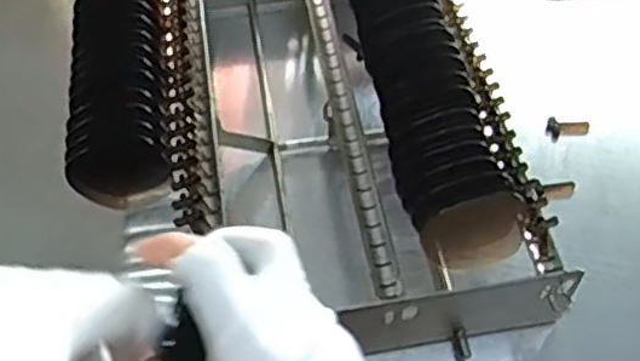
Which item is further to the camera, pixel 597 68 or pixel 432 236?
pixel 597 68

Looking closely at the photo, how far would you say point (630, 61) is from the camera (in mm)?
592

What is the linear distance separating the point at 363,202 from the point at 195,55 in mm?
160

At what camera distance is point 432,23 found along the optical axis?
448mm

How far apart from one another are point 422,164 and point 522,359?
13.0cm

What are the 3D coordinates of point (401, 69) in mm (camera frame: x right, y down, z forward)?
(47, -64, 435)

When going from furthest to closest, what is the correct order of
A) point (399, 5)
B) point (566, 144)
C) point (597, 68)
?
point (597, 68), point (566, 144), point (399, 5)

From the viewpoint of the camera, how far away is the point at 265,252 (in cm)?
30.5

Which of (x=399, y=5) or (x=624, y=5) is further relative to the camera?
(x=624, y=5)

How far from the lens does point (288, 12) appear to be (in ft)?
2.008

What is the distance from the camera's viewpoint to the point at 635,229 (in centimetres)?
47.9

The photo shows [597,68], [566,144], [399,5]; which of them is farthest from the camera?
[597,68]

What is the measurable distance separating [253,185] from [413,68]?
14.7cm

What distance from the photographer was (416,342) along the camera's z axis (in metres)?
0.430

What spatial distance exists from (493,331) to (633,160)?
170mm

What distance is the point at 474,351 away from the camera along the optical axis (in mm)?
434

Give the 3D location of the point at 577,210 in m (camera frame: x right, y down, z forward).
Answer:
(0.168, 0.019, 0.491)

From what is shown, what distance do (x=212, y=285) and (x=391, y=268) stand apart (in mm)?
143

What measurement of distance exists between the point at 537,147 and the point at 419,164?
0.152 meters

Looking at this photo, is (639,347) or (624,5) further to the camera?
(624,5)

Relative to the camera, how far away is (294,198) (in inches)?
20.87

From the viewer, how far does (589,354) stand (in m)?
0.437

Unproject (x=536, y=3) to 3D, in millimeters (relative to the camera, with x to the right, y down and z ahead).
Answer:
(178, -145, 616)
